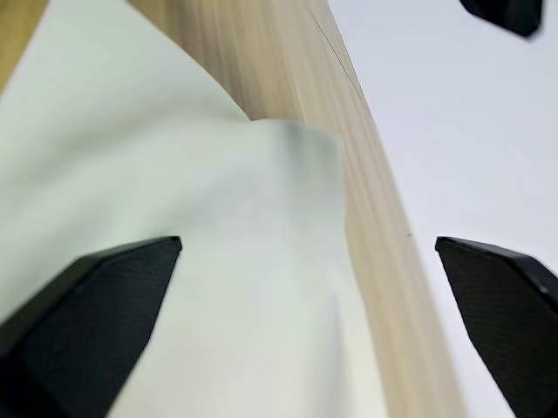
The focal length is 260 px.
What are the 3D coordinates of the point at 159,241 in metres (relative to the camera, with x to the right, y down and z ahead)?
(-0.039, 0.006, 0.083)

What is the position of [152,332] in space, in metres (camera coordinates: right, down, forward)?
(-0.039, 0.033, 0.080)

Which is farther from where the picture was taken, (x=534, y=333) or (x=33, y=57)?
(x=33, y=57)

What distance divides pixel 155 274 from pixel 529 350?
9.5 cm

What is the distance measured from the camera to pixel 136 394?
129mm

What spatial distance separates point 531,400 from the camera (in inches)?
2.19

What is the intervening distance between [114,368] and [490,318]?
94 millimetres

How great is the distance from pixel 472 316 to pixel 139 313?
95 millimetres

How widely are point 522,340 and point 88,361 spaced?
9.4cm

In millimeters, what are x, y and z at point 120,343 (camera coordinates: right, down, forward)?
(-40, 29, 65)

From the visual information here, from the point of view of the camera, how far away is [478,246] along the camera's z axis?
0.260ft

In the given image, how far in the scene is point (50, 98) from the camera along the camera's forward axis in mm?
132

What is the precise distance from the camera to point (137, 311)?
7.1 cm

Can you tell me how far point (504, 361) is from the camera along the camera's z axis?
0.064m

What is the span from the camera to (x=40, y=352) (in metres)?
0.045

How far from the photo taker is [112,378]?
62 millimetres

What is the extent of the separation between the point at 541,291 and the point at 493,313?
1.7 cm

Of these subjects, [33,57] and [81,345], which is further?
[33,57]

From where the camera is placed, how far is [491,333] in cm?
6.9
